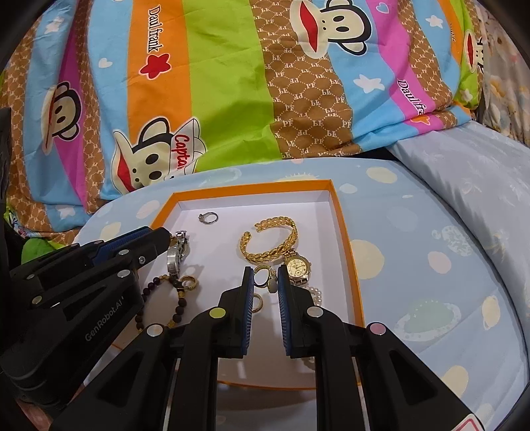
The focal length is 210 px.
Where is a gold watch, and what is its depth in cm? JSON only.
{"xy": [298, 267], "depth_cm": 16.4}
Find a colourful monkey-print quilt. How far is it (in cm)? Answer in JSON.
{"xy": [126, 96], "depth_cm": 27.5}
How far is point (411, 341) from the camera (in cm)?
10.8
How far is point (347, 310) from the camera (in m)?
0.140
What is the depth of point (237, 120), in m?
0.328
